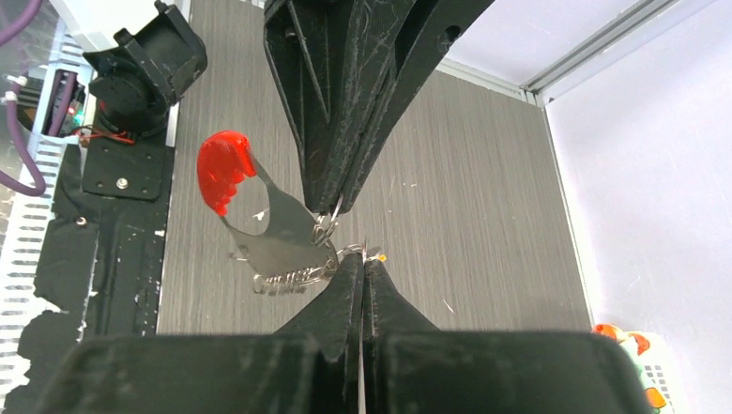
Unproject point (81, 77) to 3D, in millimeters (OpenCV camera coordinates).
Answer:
(-308, -140, 442)

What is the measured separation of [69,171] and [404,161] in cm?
42.5

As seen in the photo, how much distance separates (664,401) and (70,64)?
2.964 feet

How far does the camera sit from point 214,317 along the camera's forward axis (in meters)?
0.426

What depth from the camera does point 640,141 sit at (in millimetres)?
720

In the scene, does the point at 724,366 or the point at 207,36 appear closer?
the point at 207,36

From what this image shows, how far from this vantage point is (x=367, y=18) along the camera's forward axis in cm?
12.2

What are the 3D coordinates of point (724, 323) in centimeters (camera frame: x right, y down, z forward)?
(53.0, 17.2, 58.3)

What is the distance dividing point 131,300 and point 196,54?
243 millimetres

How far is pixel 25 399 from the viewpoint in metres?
0.333

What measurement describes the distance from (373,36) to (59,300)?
0.393m

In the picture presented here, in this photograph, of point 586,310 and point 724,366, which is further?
point 586,310

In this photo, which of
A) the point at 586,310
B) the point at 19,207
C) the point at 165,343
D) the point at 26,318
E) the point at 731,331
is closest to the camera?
the point at 165,343

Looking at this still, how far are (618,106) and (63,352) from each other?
909mm

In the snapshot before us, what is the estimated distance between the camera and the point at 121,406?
31 mm

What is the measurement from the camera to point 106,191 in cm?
40.9

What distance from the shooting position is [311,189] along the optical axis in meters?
0.163

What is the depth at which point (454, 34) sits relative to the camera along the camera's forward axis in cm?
14.0

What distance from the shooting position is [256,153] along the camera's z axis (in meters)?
0.514

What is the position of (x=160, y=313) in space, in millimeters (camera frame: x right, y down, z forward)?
(-205, 106, 404)

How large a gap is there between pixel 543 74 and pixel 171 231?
0.816m

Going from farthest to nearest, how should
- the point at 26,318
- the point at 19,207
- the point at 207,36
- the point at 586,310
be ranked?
the point at 586,310, the point at 207,36, the point at 19,207, the point at 26,318

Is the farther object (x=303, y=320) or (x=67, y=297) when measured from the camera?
(x=67, y=297)
